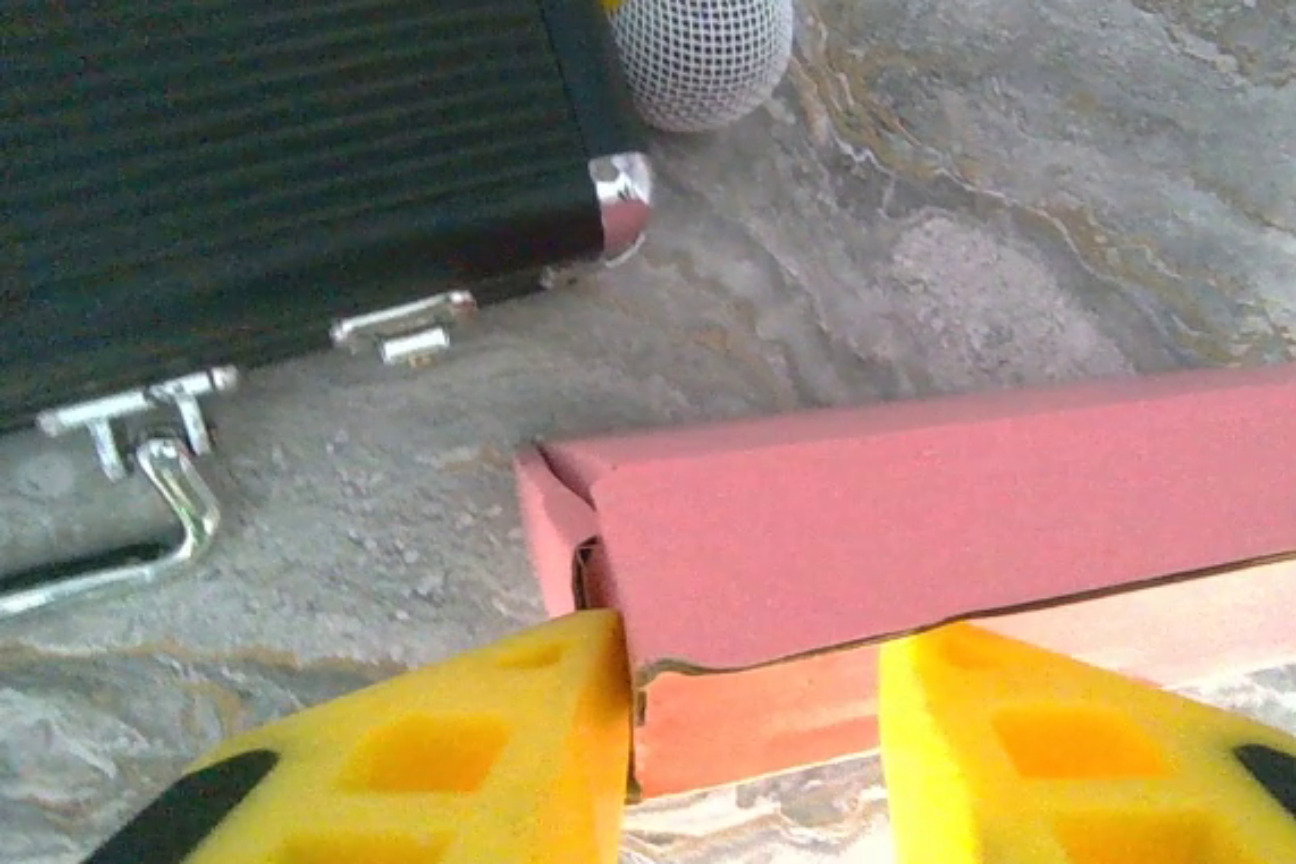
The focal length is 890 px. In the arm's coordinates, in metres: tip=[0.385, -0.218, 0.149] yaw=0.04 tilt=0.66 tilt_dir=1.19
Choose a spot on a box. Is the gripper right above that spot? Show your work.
Box: at (1020, 506)
Going straight down, the gripper lands at: (749, 662)
Gap right in the picture ≈ 0.036 m
Gap up in the picture ≈ 0.016 m
Picture right, in the arm's axes = (cos(yaw), sin(yaw)) = (cos(0.04), sin(0.04)) = (0.999, 0.040)
Picture up, in the arm's axes = (-sin(yaw), cos(yaw)) = (-0.040, 0.999)
Move = gap right × picture right + gap up × picture up = 0.036 × (0.999, 0.040) + 0.016 × (-0.040, 0.999) = (0.035, 0.017) m
New position = tip + move = (0.385, -0.218) + (0.035, 0.017) = (0.420, -0.201) m
Length of the move = √(0.035² + 0.017²) = 0.039 m
Lined up (within 0.02 m)? 0.039 ≥ 0.02, so no
